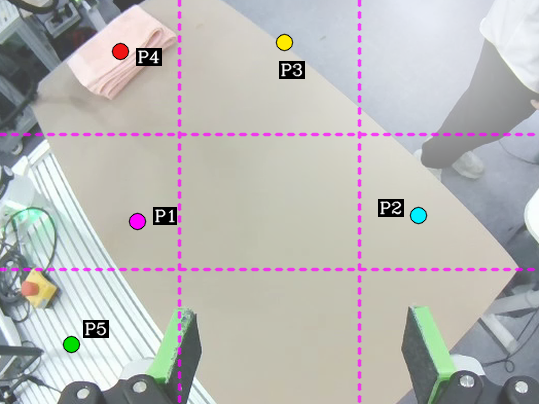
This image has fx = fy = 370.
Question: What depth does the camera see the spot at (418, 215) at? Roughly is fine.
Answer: Roughly 67 cm from the viewpoint.

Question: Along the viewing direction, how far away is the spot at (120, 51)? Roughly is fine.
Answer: It's roughly 85 cm from the lens.

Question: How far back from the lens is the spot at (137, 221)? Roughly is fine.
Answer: 73 cm.

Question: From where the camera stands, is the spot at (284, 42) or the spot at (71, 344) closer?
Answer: The spot at (71, 344) is the nearer one.

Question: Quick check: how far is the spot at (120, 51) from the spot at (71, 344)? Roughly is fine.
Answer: ~75 cm

